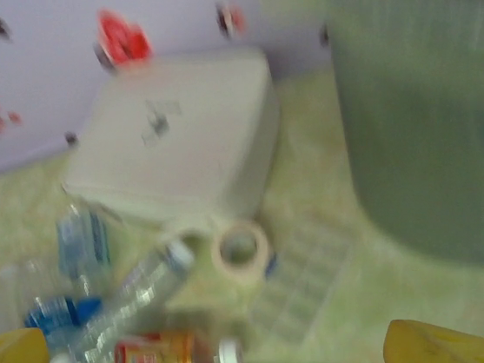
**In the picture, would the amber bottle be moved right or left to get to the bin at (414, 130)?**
right

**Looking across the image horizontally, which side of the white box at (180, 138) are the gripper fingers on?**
right

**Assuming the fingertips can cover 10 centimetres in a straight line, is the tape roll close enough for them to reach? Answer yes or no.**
no

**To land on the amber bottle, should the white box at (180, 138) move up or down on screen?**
down

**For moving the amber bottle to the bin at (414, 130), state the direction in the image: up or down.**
up

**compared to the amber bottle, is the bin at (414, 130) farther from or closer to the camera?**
closer

